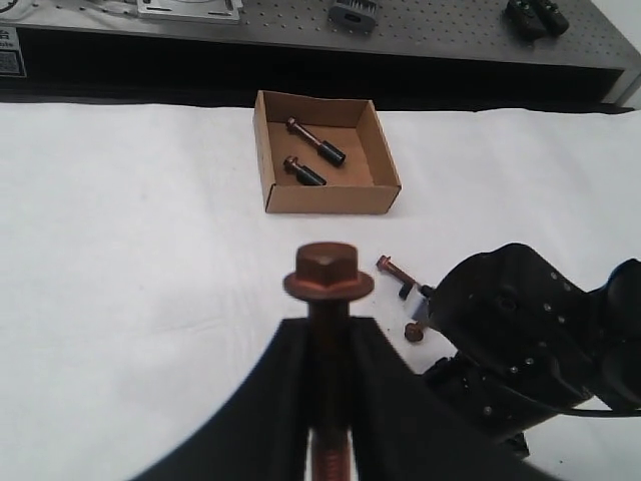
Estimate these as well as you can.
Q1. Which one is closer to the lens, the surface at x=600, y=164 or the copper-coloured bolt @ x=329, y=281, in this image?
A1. The copper-coloured bolt @ x=329, y=281.

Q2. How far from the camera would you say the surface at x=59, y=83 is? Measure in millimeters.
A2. 616 mm.

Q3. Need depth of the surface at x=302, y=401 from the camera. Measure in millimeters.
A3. 93 mm.

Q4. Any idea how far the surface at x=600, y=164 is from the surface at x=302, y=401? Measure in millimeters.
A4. 815 mm.

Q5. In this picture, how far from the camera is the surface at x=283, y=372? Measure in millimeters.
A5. 89 mm.

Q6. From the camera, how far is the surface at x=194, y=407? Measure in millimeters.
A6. 416 mm.

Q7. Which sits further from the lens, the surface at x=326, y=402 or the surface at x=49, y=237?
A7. The surface at x=49, y=237.

